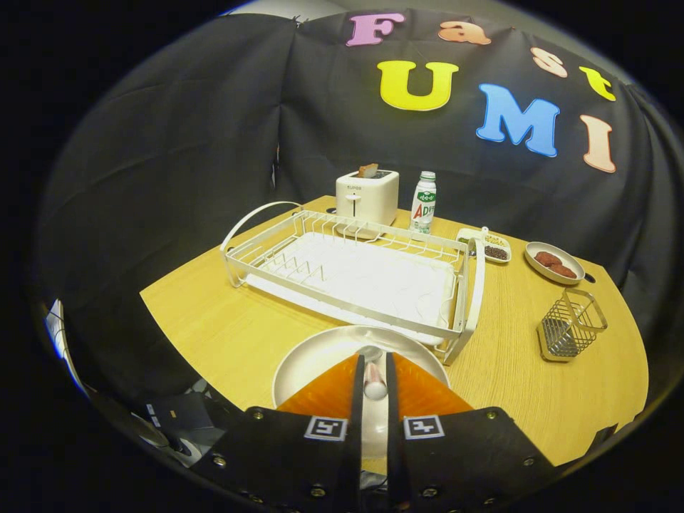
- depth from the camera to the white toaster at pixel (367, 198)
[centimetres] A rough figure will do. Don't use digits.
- fifty-one centimetres
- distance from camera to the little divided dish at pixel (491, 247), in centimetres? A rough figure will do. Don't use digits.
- fifty-three centimetres
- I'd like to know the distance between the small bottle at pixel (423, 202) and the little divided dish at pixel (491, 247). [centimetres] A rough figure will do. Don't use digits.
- twenty-three centimetres
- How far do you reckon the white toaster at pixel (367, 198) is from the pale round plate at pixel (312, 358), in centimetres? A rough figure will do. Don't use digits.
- forty centimetres
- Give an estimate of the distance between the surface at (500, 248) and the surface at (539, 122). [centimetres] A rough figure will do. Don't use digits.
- sixty-five centimetres
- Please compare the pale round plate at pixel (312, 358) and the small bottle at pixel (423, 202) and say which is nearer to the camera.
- the pale round plate
